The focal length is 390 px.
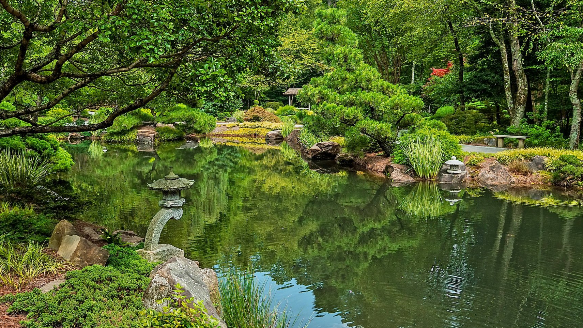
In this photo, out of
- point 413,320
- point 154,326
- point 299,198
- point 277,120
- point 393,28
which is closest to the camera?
point 154,326

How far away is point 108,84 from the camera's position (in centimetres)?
617

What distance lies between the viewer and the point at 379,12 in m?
18.7

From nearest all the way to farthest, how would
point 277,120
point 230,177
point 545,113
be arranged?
point 230,177, point 545,113, point 277,120

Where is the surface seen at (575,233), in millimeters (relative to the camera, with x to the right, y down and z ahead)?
(4438, 1076, 6452)

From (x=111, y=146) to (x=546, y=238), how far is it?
1828 cm

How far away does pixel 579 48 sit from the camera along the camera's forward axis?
9.86 metres

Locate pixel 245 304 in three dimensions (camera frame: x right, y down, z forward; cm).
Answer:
(-39, 116, 326)

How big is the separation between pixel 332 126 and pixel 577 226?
22.1 feet

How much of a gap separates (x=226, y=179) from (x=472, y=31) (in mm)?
12090

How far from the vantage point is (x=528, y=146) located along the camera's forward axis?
12.9 m

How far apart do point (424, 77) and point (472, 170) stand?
18748mm

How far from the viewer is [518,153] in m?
10.9

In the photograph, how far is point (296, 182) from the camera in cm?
1071

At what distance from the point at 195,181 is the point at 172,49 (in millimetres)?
6480

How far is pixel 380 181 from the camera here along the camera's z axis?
11.1m

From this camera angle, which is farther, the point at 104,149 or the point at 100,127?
the point at 104,149

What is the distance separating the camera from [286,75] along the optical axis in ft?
15.4

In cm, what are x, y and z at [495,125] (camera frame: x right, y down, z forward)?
(839, -159, 1660)

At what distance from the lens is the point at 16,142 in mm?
6736

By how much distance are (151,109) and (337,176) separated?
11.5 m
